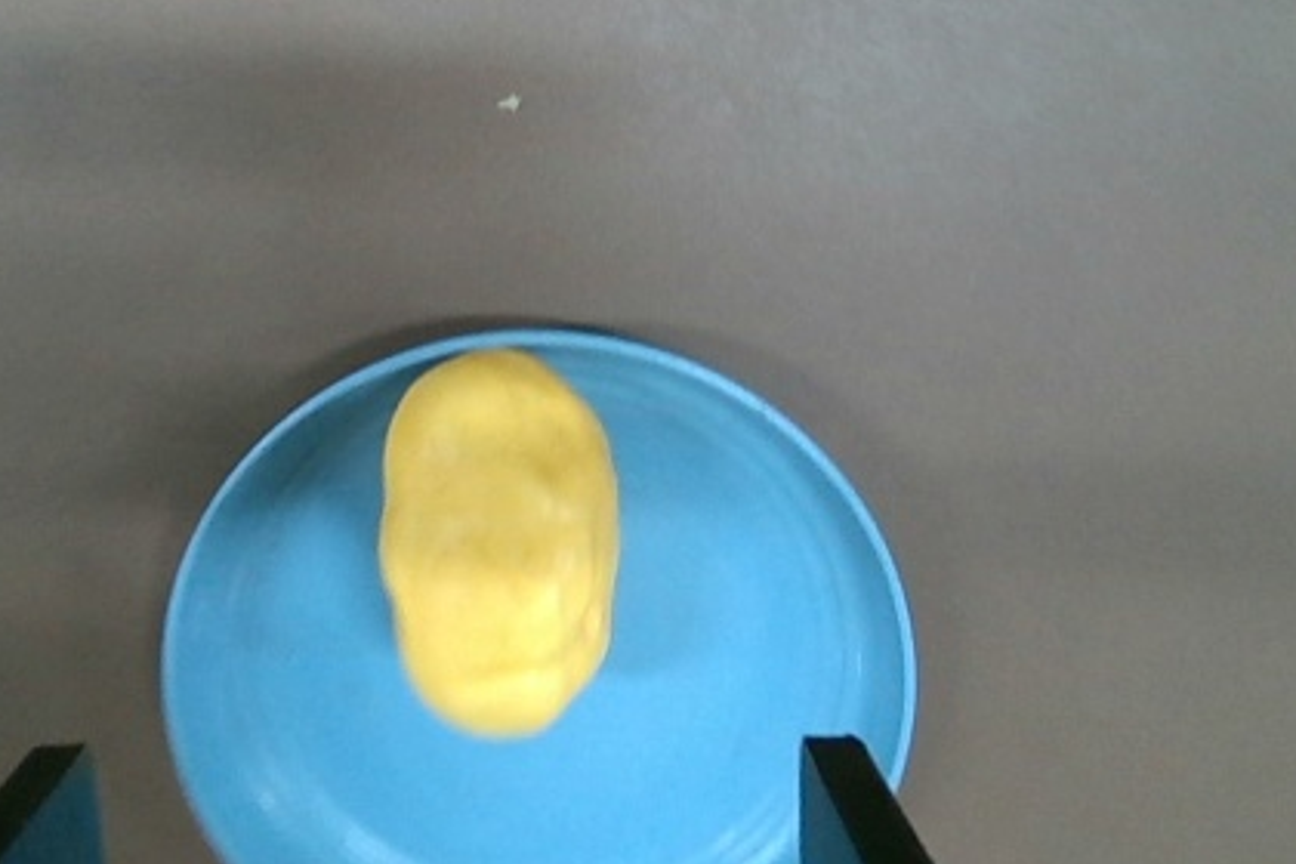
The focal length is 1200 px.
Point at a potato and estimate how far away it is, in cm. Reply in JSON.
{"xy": [501, 544], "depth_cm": 26.6}
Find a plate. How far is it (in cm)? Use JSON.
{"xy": [769, 819], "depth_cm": 33.2}
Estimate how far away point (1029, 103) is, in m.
0.30
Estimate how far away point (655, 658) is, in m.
0.33
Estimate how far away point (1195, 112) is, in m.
0.30
